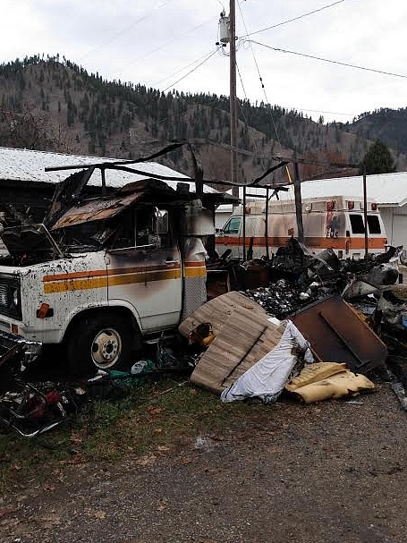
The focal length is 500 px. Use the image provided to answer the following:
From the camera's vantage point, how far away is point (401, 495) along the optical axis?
3.68 metres

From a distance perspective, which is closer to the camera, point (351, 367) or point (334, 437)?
point (334, 437)

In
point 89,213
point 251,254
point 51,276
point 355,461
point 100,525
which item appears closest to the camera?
point 100,525

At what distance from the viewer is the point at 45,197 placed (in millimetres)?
12492

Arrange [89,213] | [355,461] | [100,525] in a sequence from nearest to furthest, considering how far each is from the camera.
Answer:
1. [100,525]
2. [355,461]
3. [89,213]

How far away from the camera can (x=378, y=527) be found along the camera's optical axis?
10.7 feet

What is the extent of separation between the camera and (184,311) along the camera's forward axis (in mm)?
7111

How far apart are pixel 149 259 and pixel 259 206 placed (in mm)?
8228

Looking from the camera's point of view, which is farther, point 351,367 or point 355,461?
point 351,367

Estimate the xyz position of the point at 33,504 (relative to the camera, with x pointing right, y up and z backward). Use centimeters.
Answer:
(-122, -168, -361)

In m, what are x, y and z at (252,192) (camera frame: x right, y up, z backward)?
(2.55, 4.09, -26.06)

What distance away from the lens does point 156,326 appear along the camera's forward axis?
6.82 meters

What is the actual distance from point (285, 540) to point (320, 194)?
23996mm

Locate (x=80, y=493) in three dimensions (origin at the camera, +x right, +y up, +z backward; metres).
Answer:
(-0.92, -1.66, -3.75)

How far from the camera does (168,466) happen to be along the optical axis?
420 centimetres

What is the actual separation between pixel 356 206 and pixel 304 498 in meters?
9.81

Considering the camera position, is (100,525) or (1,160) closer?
(100,525)

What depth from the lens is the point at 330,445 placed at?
4530mm

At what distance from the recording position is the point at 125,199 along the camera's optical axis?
6748 millimetres

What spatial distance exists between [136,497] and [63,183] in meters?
5.75

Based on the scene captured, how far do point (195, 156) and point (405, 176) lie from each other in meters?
20.6

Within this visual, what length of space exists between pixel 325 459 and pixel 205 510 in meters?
1.28

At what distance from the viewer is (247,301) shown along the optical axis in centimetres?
696
